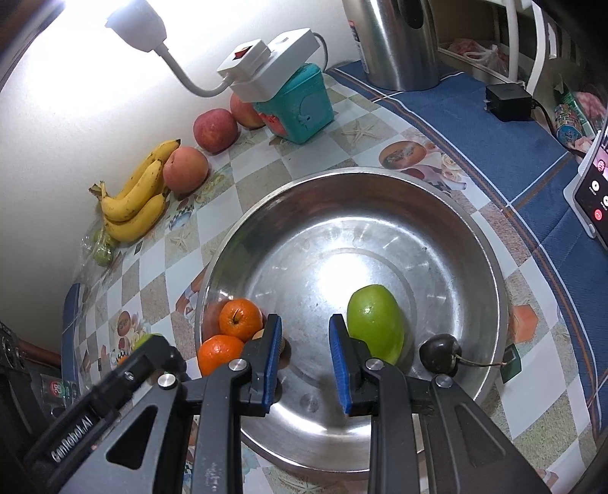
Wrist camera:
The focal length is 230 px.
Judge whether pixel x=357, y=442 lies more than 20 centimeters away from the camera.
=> no
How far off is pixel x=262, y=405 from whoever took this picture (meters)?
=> 0.066 meters, roughly.
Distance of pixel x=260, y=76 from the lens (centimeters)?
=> 16.5 centimeters, roughly.
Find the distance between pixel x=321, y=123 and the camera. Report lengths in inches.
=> Somewhere near 10.1 inches.
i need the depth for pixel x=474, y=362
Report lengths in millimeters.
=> Maybe 105 millimeters.
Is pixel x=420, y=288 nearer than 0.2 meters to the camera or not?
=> yes
